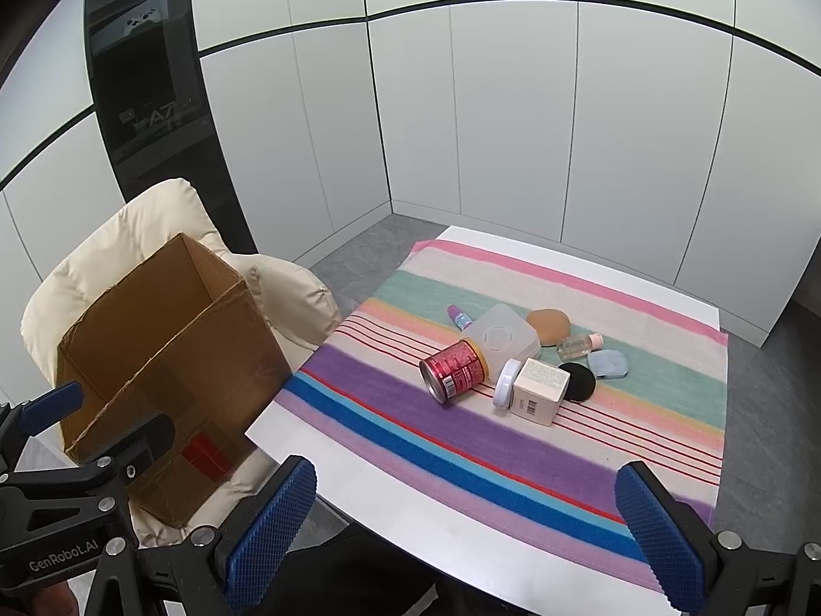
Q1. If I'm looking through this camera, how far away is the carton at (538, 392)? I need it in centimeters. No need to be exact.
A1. 36 cm

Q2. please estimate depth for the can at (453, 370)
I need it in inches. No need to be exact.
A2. 15 in

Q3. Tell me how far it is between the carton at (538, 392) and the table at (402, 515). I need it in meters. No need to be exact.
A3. 0.19 m

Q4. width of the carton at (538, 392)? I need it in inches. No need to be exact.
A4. 2 in

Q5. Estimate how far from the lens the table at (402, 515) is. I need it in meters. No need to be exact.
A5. 0.33 m

